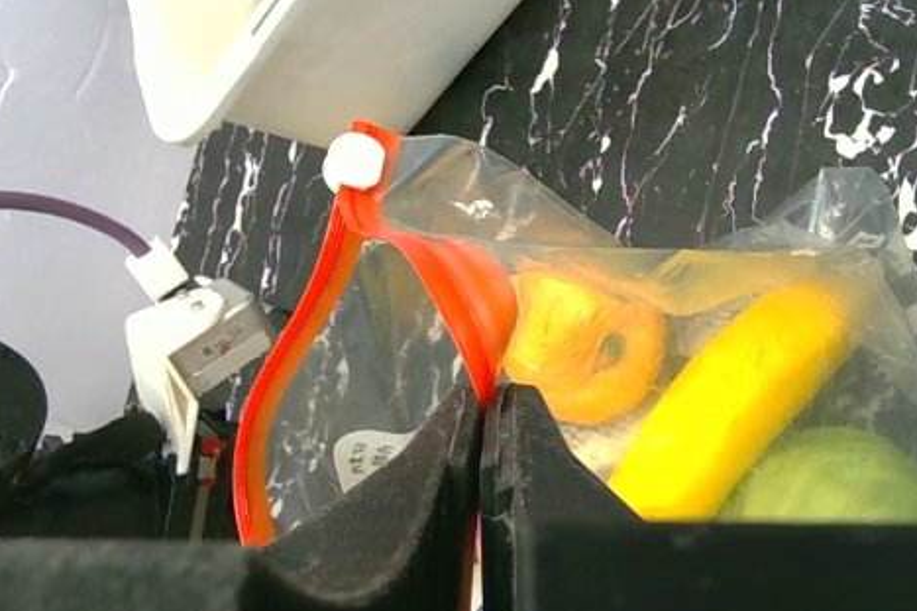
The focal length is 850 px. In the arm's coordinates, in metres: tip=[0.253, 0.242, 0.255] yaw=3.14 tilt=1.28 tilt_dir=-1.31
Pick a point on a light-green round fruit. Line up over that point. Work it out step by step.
Light-green round fruit: at (837, 478)
Where the gripper would land: (839, 470)
Gap right in the image ≈ -0.001 m
Gap up in the image ≈ -0.003 m
Image right, in the arm's axes = (cos(yaw), sin(yaw)) = (cos(3.14), sin(3.14)) = (-1.000, 0.002)
Image up, in the arm's axes = (-sin(yaw), cos(yaw)) = (-0.002, -1.000)
Move = gap right × image right + gap up × image up = -0.001 × (-1.000, 0.002) + (-0.003) × (-0.002, -1.000) = (0.001, 0.003) m
Target = tip + move = (0.253, 0.242) + (0.001, 0.003) = (0.254, 0.245) m
Length of the move = √(0.001² + 0.003²) = 0.003 m
Lined up before moving (within 0.02 m)? 0.003 < 0.02, so yes
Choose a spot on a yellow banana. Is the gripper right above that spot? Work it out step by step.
Yellow banana: at (725, 395)
Where the gripper would land: (839, 470)
Gap right in the image ≈ -0.023 m
Gap up in the image ≈ 0.023 m
Image right, in the arm's axes = (cos(yaw), sin(yaw)) = (cos(3.14), sin(3.14)) = (-1.000, 0.002)
Image up, in the arm's axes = (-sin(yaw), cos(yaw)) = (-0.002, -1.000)
Move = gap right × image right + gap up × image up = -0.023 × (-1.000, 0.002) + 0.023 × (-0.002, -1.000) = (0.023, -0.023) m
Target = tip + move = (0.253, 0.242) + (0.023, -0.023) = (0.276, 0.219) m
Length of the move = √(0.023² + (-0.023)²) = 0.033 m
Lined up (within 0.02 m)? 0.033 ≥ 0.02, so no
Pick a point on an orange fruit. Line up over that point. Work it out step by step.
Orange fruit: at (588, 346)
Where the gripper would land: (839, 470)
Gap right in the image ≈ -0.057 m
Gap up in the image ≈ 0.040 m
Image right, in the arm's axes = (cos(yaw), sin(yaw)) = (cos(3.14), sin(3.14)) = (-1.000, 0.002)
Image up, in the arm's axes = (-sin(yaw), cos(yaw)) = (-0.002, -1.000)
Move = gap right × image right + gap up × image up = -0.057 × (-1.000, 0.002) + 0.040 × (-0.002, -1.000) = (0.057, -0.040) m
Target = tip + move = (0.253, 0.242) + (0.057, -0.040) = (0.310, 0.202) m
Length of the move = √(0.057² + (-0.040)²) = 0.070 m
Lined up before moving (within 0.02 m)? 0.070 ≥ 0.02, so no
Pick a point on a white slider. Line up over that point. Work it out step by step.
White slider: at (356, 164)
Where the gripper would land: (839, 470)
Gap right in the image ≈ -0.064 m
Gap up in the image ≈ 0.073 m
Image right, in the arm's axes = (cos(yaw), sin(yaw)) = (cos(3.14), sin(3.14)) = (-1.000, 0.002)
Image up, in the arm's axes = (-sin(yaw), cos(yaw)) = (-0.002, -1.000)
Move = gap right × image right + gap up × image up = -0.064 × (-1.000, 0.002) + 0.073 × (-0.002, -1.000) = (0.064, -0.073) m
Target = tip + move = (0.253, 0.242) + (0.064, -0.073) = (0.317, 0.169) m
Length of the move = √(0.064² + (-0.073)²) = 0.097 m
Lined up before moving (within 0.02 m)? 0.097 ≥ 0.02, so no
